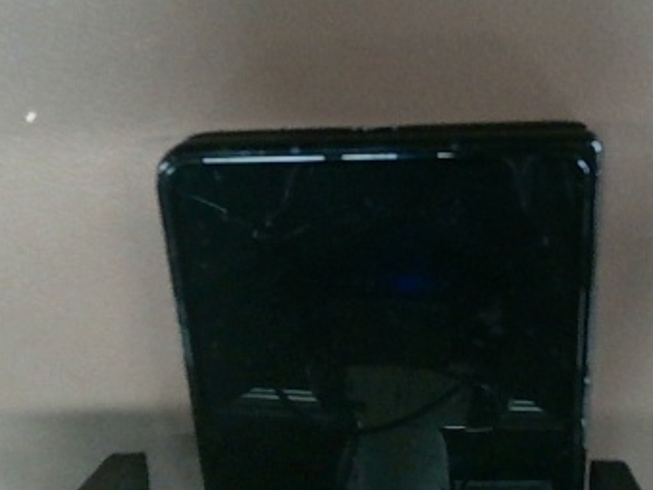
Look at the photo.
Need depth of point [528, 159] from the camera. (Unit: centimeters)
10.7
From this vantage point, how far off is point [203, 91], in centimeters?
12.4
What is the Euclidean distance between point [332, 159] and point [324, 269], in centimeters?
1.8
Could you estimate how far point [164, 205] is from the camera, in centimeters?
11.9
